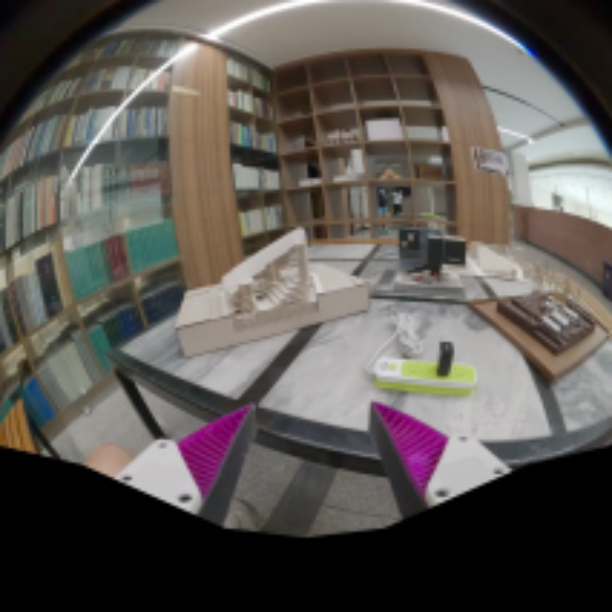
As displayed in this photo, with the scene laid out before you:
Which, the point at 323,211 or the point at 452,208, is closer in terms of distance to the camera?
the point at 452,208

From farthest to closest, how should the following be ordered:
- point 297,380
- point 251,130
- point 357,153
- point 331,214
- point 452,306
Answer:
point 331,214 > point 357,153 > point 251,130 > point 452,306 > point 297,380

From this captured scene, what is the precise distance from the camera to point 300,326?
687 mm

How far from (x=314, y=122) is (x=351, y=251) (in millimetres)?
2280

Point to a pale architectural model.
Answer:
(257,285)

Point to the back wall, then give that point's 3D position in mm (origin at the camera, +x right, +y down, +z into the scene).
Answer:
[372,147], at (861, -2065, 2724)

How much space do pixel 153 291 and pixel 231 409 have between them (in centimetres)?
147.0

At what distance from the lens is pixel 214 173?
192.6 centimetres

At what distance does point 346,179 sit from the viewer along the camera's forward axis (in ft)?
9.13

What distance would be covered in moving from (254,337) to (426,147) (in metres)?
3.32

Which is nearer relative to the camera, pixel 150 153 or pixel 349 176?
pixel 150 153

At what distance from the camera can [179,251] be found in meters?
1.71

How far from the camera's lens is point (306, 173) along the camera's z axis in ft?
11.98

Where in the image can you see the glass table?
(328, 377)

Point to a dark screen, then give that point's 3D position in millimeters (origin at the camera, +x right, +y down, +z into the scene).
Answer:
[429, 248], at (463, -217, 846)

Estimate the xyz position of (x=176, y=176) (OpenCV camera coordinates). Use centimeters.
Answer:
(-100.3, -101.1, 157.3)

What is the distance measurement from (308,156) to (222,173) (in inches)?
63.05

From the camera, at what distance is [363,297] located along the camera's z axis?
0.73 metres

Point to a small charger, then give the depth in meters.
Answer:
(446, 357), 0.372 meters

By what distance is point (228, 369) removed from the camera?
53.1 cm

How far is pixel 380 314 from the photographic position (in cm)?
71.7

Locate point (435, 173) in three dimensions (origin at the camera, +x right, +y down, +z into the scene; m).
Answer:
(1.723, -1.770, 2.679)

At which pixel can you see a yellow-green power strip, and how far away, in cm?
(423, 374), 39.9 cm
